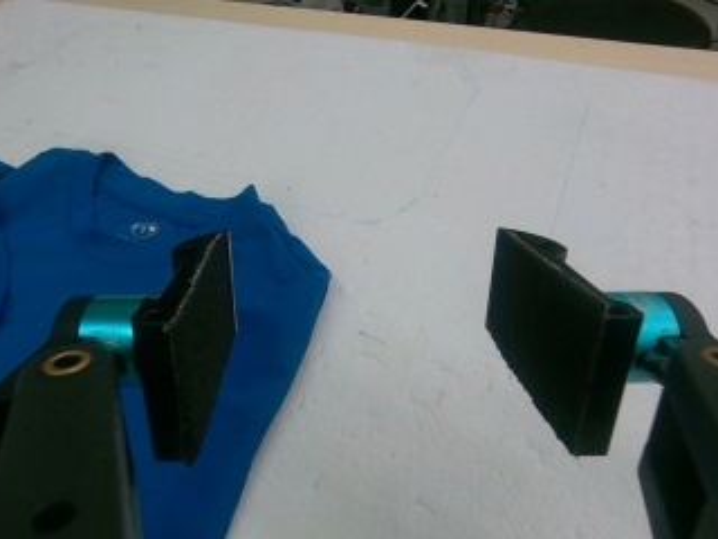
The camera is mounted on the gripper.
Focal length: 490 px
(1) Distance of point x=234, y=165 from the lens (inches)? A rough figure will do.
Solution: Approx. 12 inches
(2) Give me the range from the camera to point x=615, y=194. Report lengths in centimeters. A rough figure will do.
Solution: Approx. 27 centimeters
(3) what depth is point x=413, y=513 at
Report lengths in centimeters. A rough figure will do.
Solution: Approx. 18 centimeters
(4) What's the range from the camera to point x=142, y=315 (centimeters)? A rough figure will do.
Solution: Approx. 7 centimeters
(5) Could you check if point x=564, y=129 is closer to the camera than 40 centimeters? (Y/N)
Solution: Y
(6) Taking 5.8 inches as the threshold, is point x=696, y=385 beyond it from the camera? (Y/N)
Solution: N
